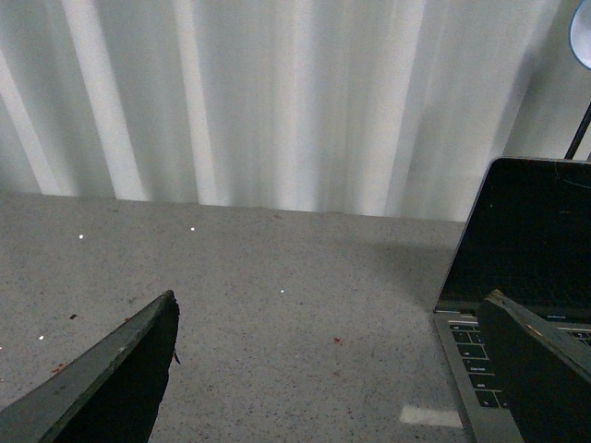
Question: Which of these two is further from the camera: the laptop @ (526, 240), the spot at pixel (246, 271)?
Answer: the spot at pixel (246, 271)

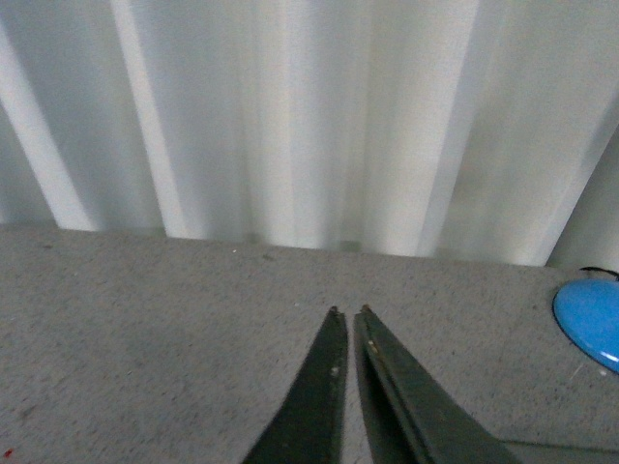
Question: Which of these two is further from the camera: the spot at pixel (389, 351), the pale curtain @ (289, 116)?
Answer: the pale curtain @ (289, 116)

